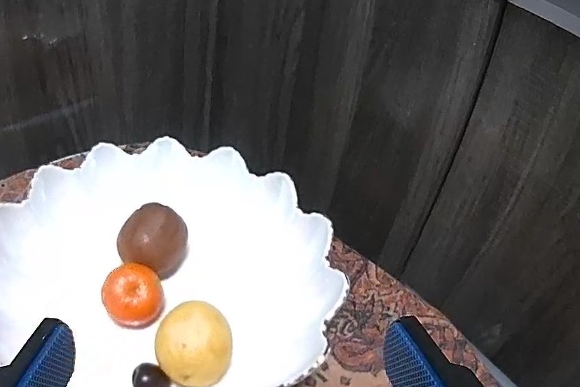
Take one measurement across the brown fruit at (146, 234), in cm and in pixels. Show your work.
Actual size ≈ 5.6 cm
Edges: (122, 225), (185, 250)
Size in pixels = √((185 - 122)² + (250 - 225)²) = 68 px
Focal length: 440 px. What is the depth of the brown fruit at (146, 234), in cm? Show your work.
Depth = focal length × actual size / size in pixels = 440 × 5.6 / 68 = 36.2 cm
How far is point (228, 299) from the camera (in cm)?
35.5
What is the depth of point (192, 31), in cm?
57.0
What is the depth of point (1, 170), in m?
0.518
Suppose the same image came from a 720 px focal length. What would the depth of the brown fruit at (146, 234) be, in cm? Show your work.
Depth = focal length × actual size / size in pixels = 720 × 5.6 / 68 = 59.3 cm
